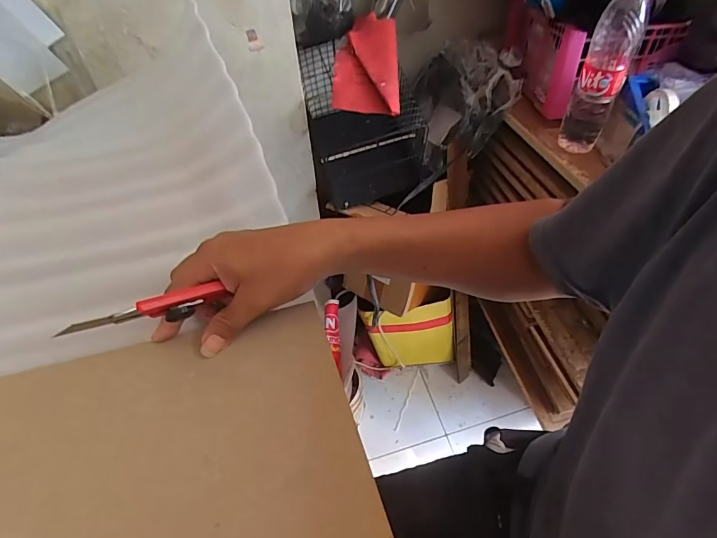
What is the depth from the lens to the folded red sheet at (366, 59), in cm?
68.9
